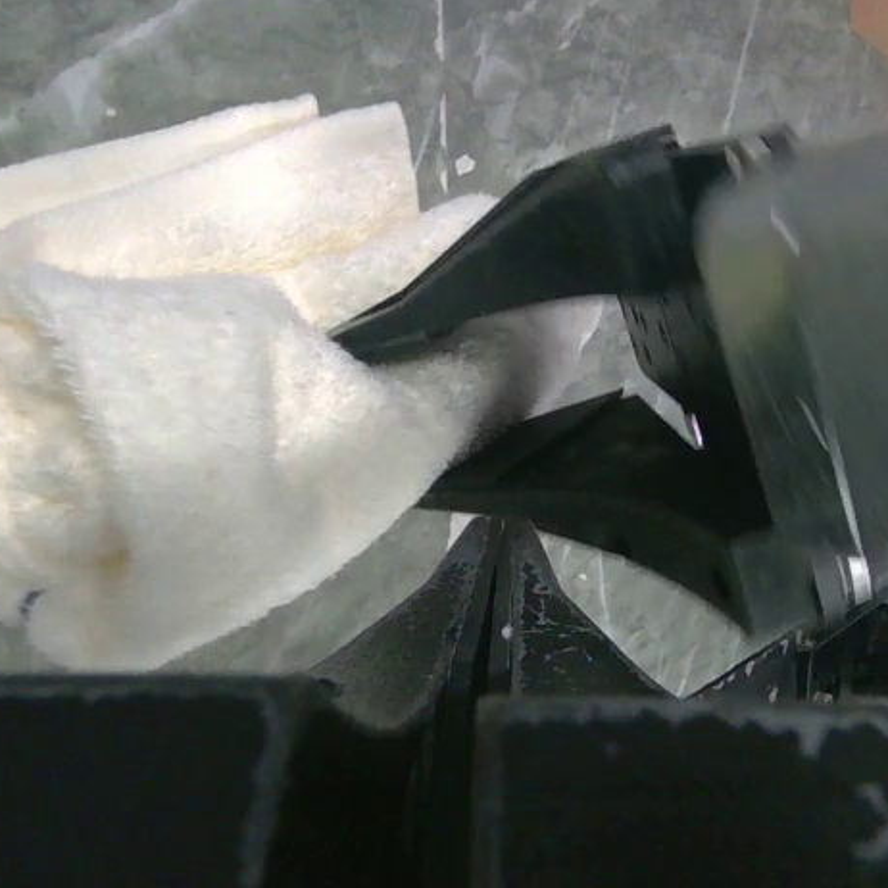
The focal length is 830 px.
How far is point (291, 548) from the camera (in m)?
0.17
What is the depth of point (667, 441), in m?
0.18
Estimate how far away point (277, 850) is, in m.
0.03
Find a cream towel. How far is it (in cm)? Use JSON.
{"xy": [110, 391], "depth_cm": 14.8}
